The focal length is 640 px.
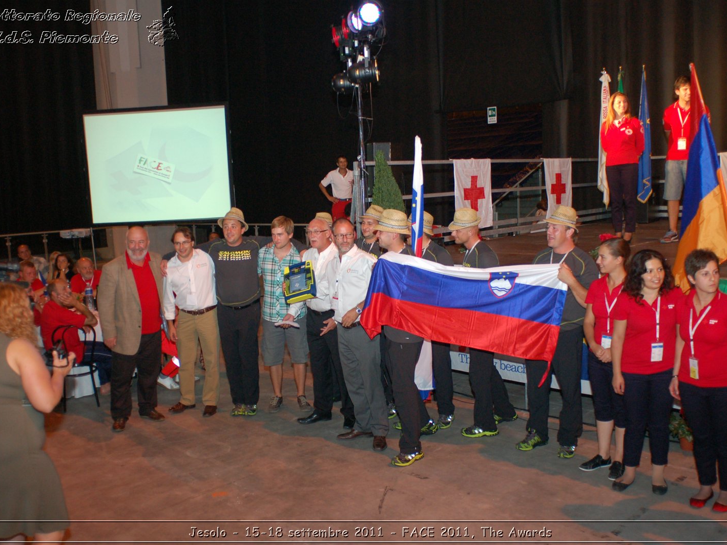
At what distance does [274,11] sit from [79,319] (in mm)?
10387

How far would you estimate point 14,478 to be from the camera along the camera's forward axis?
2988 millimetres

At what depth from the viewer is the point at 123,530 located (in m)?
4.02

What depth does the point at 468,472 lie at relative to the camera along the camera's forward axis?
4.59 m

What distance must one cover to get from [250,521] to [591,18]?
10880mm

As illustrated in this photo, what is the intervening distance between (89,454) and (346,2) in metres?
11.0

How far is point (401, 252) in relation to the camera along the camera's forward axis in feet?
16.7

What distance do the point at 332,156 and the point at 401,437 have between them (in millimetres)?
10186

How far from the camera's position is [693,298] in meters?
3.82

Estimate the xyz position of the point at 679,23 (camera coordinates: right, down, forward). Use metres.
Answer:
(5.53, -4.36, 11.14)

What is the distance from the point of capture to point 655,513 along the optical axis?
3.87 metres

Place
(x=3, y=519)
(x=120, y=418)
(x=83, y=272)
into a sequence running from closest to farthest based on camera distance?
(x=3, y=519) → (x=120, y=418) → (x=83, y=272)

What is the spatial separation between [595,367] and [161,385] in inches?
194

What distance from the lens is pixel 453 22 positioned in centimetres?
1239

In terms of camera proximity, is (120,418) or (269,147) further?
(269,147)

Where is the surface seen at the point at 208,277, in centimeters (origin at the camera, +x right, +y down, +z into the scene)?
(-145, 5, 600)

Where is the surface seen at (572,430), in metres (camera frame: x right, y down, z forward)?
(1.55, 1.17, 4.75)

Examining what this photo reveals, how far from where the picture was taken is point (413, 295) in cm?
506

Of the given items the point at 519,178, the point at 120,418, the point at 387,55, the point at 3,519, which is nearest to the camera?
the point at 3,519

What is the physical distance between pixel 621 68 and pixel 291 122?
7314 millimetres

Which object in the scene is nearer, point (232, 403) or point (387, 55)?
point (232, 403)

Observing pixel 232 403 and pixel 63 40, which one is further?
pixel 63 40

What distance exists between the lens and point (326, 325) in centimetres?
554
